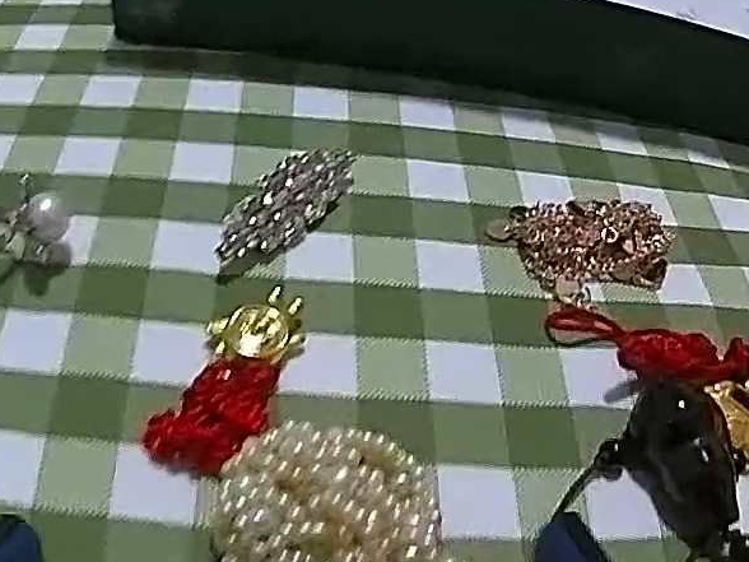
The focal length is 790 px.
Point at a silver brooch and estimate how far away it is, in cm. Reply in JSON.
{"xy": [307, 184], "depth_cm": 17.7}
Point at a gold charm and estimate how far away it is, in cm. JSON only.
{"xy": [265, 328], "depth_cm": 15.3}
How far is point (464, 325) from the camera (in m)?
0.16
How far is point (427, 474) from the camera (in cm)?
13.8
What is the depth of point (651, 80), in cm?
20.2
